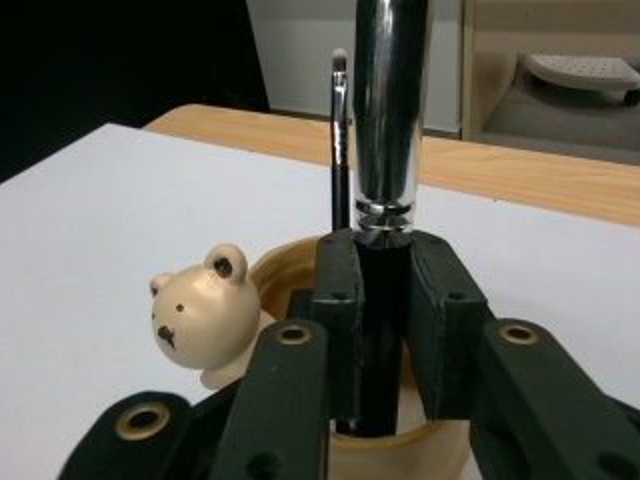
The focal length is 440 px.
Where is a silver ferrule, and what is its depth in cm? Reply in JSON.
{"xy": [393, 21], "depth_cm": 7.6}
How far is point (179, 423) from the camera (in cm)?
5.6
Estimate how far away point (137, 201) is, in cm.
33.1
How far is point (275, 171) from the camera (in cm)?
33.6
